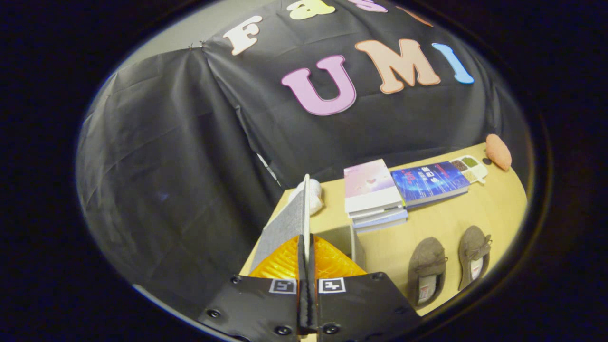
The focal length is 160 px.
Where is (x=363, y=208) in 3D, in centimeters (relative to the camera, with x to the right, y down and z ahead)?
(14.7, 9.7, 39.4)

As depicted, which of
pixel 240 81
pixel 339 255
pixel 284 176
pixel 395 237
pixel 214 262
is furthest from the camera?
pixel 284 176

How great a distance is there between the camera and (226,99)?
67.9 centimetres

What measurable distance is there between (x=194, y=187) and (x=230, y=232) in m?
0.294

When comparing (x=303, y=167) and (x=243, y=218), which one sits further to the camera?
(x=303, y=167)

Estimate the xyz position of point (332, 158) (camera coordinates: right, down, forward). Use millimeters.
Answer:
(124, -116, 818)

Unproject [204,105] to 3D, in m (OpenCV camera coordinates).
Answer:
(-0.518, -0.410, 0.568)

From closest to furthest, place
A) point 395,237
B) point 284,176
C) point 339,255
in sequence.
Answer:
point 339,255, point 395,237, point 284,176

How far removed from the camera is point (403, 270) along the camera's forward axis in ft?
0.857

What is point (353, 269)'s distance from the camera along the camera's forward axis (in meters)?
0.081

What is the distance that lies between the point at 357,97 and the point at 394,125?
8.93 inches

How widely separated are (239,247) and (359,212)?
23.87 inches

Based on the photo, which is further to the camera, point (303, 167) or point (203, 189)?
point (303, 167)

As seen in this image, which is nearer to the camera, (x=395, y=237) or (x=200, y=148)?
(x=395, y=237)

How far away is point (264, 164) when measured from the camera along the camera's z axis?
35.82 inches

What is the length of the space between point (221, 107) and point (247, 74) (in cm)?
25.2

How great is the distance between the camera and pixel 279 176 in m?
0.967

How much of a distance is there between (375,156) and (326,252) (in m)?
0.756

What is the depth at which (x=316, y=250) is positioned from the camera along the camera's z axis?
0.107 m

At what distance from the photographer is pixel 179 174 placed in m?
0.455

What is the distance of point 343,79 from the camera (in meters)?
0.546

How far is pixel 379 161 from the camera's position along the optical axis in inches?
21.78

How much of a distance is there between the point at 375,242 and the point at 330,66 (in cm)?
79.2
